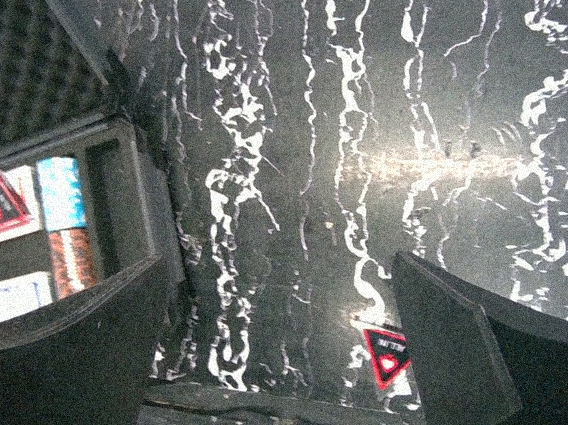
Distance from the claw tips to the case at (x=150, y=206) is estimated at 0.249 m.
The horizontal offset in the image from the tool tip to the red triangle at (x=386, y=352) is 0.088 m to the right.
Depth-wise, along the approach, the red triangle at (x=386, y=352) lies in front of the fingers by 0.042 m.
